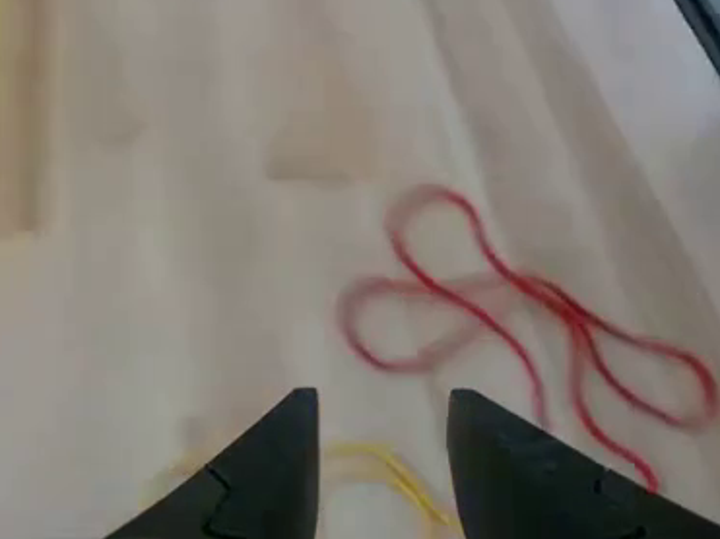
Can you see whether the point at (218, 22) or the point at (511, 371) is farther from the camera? point at (218, 22)
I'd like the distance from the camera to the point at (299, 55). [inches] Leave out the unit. 11.6
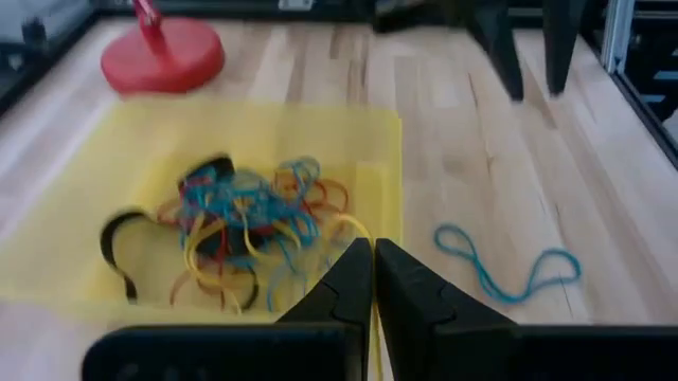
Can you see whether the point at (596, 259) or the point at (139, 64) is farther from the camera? point at (139, 64)
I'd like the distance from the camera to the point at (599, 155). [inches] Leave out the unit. 13.8
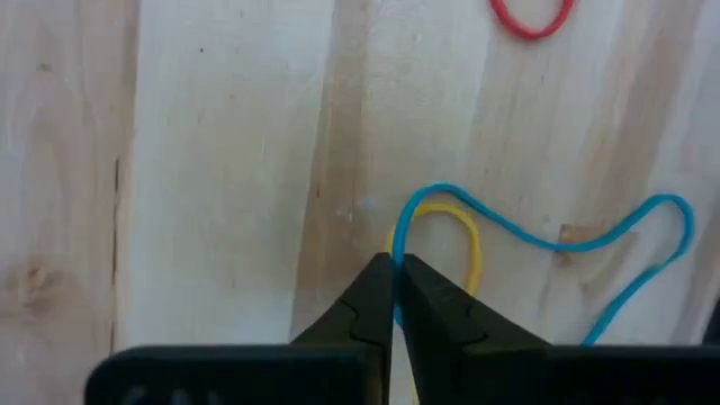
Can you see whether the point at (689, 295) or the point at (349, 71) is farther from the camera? point at (689, 295)
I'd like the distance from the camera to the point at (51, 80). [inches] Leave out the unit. 3.1
